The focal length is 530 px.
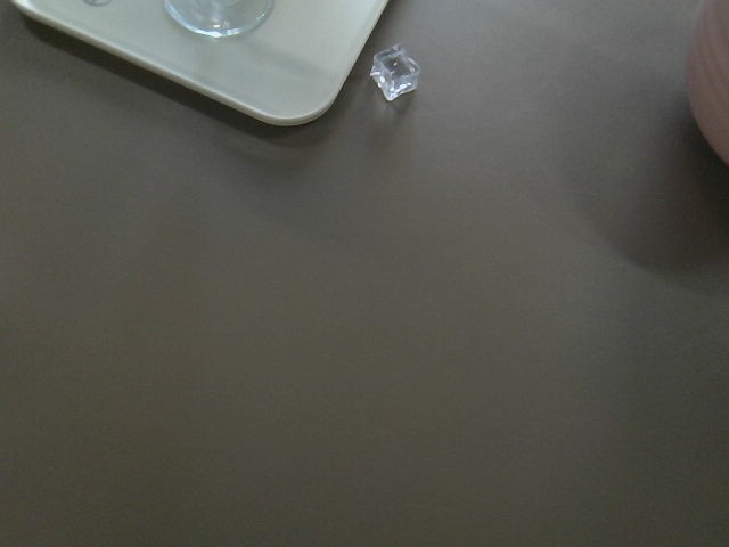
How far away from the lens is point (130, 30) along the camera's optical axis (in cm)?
34.6

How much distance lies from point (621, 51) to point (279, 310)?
12.91 inches

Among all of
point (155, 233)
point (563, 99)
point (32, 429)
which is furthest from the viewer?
point (563, 99)

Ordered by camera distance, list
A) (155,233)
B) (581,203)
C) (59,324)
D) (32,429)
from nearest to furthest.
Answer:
(32,429) → (59,324) → (155,233) → (581,203)

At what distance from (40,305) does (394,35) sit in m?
0.294

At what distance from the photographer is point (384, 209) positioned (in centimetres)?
33.7

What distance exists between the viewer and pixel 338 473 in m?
0.272

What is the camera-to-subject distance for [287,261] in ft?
1.038

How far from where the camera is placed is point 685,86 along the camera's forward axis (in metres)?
0.398

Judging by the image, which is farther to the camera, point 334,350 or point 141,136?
point 141,136

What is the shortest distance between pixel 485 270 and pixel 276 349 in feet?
0.444

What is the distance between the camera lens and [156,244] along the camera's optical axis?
12.14 inches

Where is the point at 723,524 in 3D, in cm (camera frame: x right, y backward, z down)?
(19.1, -28.0, 13.2)

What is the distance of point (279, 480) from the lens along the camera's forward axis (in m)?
0.269

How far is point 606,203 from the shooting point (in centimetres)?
35.5

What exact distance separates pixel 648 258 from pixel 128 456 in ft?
1.073

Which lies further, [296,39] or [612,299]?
[296,39]

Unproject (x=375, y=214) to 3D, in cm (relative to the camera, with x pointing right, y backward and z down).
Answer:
(0.6, -33.5, -3.9)

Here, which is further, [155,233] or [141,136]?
[141,136]

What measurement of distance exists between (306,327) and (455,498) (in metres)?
0.120

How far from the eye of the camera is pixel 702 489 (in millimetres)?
287

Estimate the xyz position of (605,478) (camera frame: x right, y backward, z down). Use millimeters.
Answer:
(129, -285, 108)

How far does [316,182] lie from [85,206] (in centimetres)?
13.7
